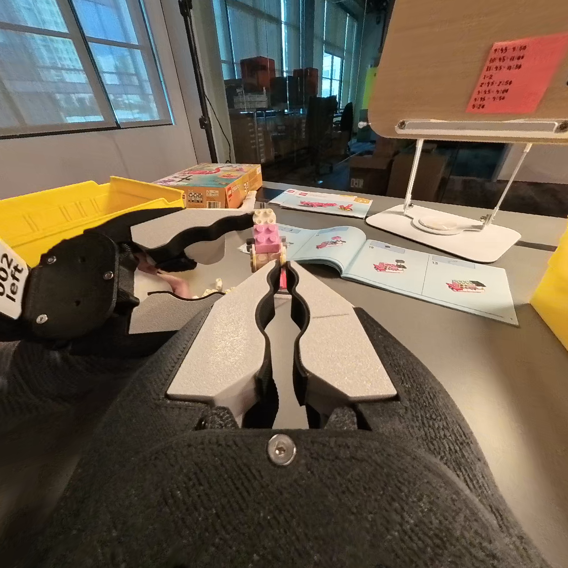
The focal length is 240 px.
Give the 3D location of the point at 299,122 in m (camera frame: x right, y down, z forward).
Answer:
(0.275, -2.862, 4.227)

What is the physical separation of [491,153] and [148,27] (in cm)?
443.9

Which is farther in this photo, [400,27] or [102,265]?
[400,27]

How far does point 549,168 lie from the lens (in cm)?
280.9

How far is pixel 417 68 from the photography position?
37.5cm

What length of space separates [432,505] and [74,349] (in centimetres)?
17.9

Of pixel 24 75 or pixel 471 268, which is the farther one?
pixel 24 75

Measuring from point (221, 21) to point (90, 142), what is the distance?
2625mm

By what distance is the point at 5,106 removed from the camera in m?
1.929

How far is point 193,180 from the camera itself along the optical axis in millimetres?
552

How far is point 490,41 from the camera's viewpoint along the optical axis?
0.320 m

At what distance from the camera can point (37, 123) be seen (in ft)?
6.882

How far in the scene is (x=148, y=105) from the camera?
282.2 cm

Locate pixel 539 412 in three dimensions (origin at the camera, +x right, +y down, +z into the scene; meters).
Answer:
(0.200, 0.100, 0.186)

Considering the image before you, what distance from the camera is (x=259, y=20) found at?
3840 mm

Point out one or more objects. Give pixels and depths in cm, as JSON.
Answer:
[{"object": "grey table", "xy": [430, 353], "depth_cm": 23.3}]

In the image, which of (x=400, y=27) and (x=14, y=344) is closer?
(x=14, y=344)

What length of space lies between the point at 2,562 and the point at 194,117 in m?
3.928
